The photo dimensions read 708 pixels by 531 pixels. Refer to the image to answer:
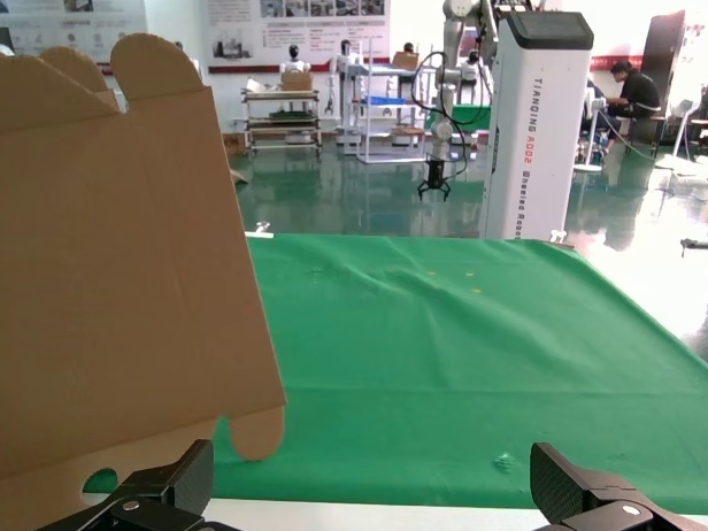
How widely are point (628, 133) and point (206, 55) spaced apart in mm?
4770

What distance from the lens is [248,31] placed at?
5143 mm

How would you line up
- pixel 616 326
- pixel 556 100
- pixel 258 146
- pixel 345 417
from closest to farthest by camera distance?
pixel 345 417 < pixel 616 326 < pixel 556 100 < pixel 258 146

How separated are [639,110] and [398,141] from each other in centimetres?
246.8

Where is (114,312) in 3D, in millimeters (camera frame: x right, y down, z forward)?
(-170, 33, 319)

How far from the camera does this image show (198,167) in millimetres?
301

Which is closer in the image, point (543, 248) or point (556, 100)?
point (543, 248)

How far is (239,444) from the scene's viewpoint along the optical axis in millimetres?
358

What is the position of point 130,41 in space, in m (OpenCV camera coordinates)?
(-0.130, -0.130, 0.261)

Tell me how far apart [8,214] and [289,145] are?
206.19 inches

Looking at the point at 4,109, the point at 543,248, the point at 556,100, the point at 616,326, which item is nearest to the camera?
the point at 4,109

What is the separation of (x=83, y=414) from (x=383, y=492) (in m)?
0.23

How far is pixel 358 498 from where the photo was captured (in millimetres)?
319

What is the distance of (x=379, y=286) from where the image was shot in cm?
65.9

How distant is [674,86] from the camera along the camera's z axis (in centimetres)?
430.9

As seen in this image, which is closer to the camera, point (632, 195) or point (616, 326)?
point (616, 326)

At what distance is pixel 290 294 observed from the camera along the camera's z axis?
2.092 ft

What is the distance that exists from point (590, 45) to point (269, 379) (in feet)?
5.95

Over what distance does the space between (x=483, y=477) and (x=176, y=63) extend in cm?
35.9

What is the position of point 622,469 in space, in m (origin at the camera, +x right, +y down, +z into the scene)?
(0.213, 0.162, 0.351)

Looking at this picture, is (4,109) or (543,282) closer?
(4,109)

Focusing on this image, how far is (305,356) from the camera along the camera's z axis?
49.2 cm

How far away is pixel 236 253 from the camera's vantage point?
323 millimetres
